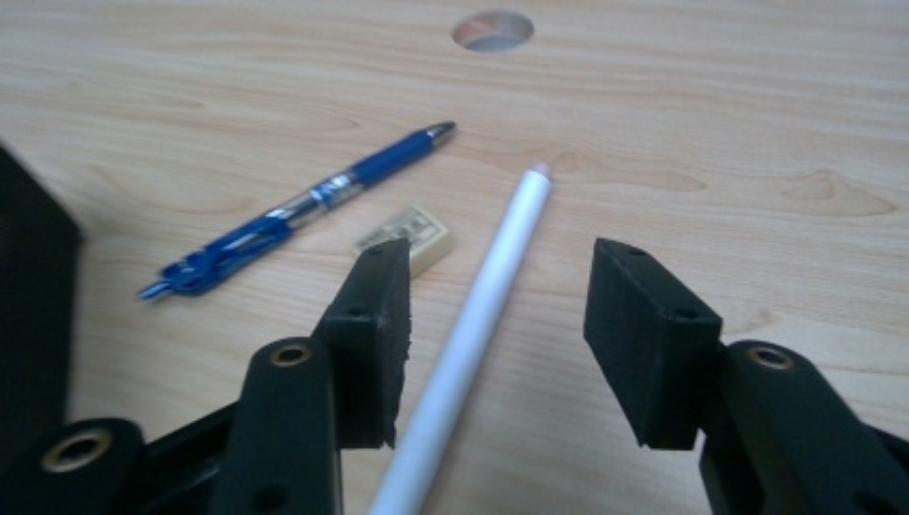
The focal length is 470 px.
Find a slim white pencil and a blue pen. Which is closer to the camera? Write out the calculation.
Slim white pencil: at (472, 322), depth ≈ 15.4 cm
Blue pen: at (301, 211), depth ≈ 19.3 cm
Comparison: 15.4 < 19.3
Closer to the camera: slim white pencil
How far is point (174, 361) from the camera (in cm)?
16.5
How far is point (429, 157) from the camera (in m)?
0.217
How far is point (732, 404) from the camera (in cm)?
6.6
